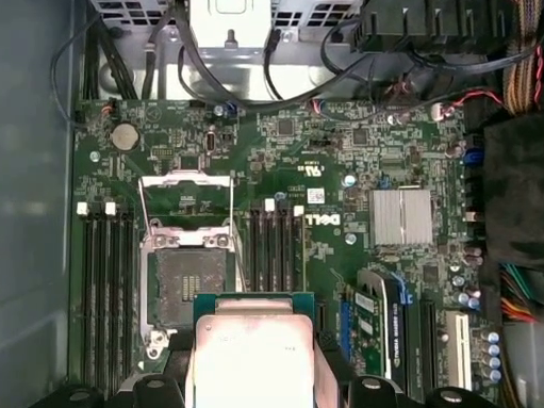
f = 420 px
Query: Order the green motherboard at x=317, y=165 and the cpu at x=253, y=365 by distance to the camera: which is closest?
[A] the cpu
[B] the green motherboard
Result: A
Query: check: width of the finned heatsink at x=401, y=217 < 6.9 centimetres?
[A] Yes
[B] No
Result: A
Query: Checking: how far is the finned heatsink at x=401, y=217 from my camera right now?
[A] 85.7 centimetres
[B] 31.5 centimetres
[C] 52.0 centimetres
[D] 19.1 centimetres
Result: B
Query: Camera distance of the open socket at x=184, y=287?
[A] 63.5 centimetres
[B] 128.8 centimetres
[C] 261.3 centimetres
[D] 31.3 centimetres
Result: D
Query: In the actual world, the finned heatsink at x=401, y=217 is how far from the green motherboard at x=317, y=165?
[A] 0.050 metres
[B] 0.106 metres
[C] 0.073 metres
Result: C
